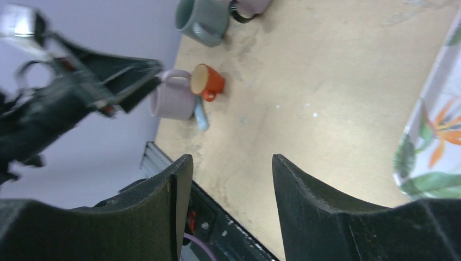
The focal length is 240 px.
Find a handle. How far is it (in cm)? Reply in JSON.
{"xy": [212, 40], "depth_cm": 49.6}
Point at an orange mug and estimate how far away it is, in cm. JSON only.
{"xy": [207, 80], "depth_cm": 46.3}
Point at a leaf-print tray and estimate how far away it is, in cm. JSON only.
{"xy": [428, 153], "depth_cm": 24.7}
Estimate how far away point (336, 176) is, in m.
0.32
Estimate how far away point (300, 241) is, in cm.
8.6
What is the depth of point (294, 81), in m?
0.38
